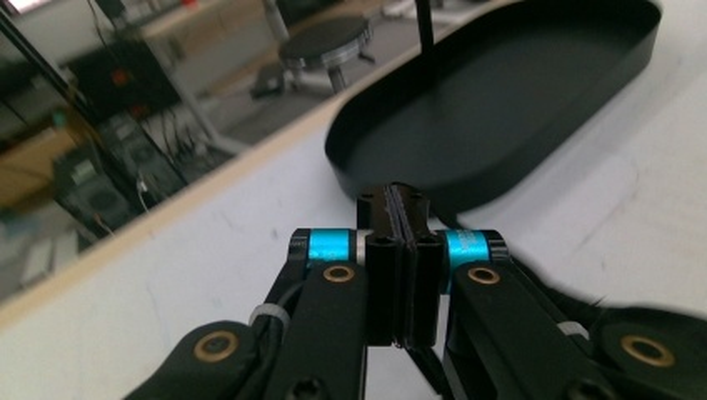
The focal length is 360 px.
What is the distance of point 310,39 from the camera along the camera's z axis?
117.3cm

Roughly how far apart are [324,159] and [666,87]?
0.838 ft

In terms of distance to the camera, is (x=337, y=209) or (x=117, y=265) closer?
(x=337, y=209)

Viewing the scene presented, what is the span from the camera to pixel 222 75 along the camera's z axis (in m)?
1.71

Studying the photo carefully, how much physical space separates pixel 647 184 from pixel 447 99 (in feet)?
0.55

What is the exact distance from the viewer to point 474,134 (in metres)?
0.28

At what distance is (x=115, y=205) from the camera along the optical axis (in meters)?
1.22

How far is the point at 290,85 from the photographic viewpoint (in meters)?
2.14

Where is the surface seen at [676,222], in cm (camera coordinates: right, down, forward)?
(16.2, 1.1, 18.0)

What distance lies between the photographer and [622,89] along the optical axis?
261mm

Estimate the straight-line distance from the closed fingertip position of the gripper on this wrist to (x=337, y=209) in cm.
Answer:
14.9

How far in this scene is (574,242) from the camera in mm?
189

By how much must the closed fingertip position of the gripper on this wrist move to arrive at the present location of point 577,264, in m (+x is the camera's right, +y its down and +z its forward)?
(0.102, 0.025, 0.066)

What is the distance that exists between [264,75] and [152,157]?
3.553 ft

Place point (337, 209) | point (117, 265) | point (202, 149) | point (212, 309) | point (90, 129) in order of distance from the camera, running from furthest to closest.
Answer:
point (90, 129)
point (202, 149)
point (117, 265)
point (337, 209)
point (212, 309)

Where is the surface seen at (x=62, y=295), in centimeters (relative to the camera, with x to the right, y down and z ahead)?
(-23.0, 7.6, 28.4)

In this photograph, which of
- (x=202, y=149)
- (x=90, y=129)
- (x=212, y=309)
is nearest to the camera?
(x=212, y=309)

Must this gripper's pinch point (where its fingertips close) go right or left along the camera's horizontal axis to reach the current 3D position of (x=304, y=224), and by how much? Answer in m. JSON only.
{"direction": "left", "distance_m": 0.045}

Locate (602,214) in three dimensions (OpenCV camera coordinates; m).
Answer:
(0.135, 0.008, 0.195)

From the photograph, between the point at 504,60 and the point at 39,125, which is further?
the point at 39,125

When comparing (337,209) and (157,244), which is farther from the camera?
(157,244)

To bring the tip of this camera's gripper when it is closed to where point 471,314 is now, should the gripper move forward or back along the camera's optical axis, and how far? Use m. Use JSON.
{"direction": "back", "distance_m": 0.051}

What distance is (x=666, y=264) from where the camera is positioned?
167mm

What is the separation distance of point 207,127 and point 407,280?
180.1 centimetres

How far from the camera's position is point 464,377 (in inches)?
2.75

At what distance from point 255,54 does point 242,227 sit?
1.73 m

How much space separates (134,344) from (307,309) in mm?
224
